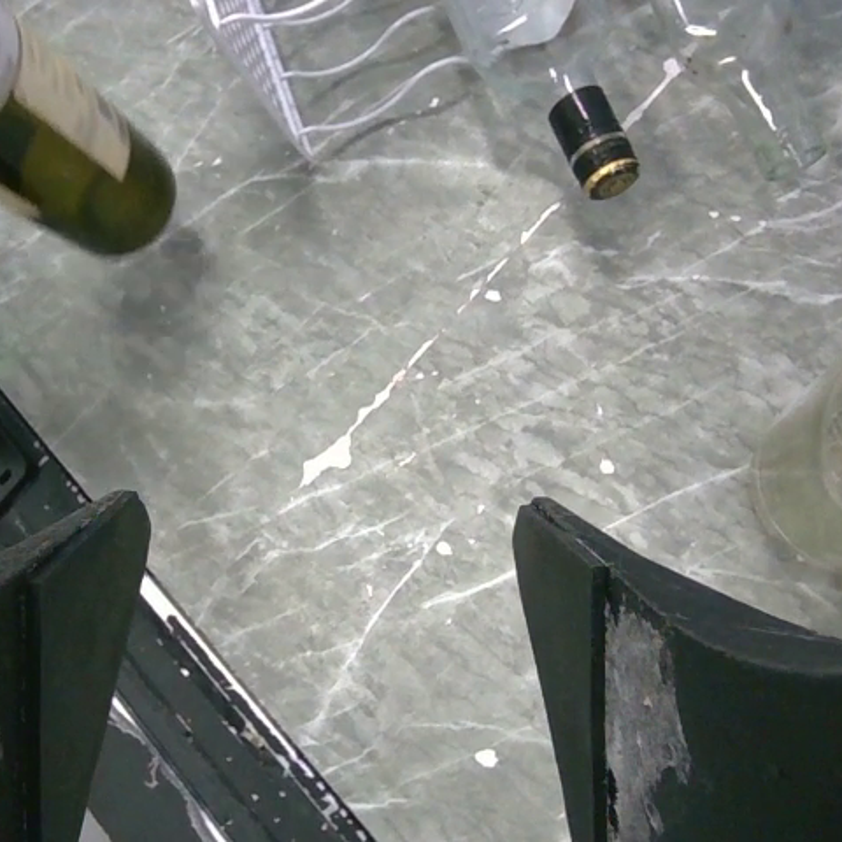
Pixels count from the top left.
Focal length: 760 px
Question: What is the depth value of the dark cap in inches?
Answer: 14.4

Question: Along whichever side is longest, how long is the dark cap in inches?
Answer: 2.2

